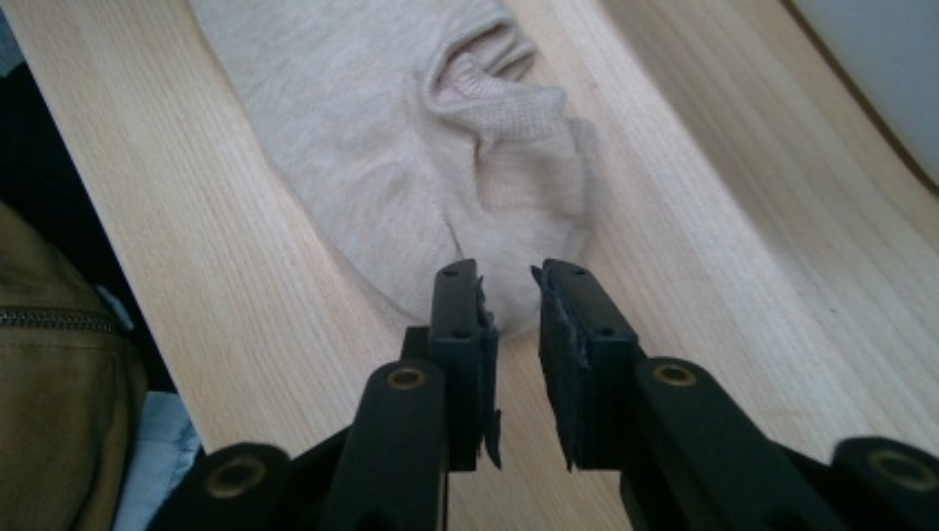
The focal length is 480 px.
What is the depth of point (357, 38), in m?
0.157
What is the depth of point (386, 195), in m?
0.150
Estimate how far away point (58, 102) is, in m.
0.165
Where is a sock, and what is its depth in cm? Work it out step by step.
Pixel: (444, 167)
Opposite edges: (302, 205), (531, 42)
Size in pixels = √((531 − 302)² + (205 − 42)²) = 281 px
True size ≈ 8.9 cm
Depth = focal length × true size ÷ size in pixels = 480 × 8.9 ÷ 281 = 15.2 cm
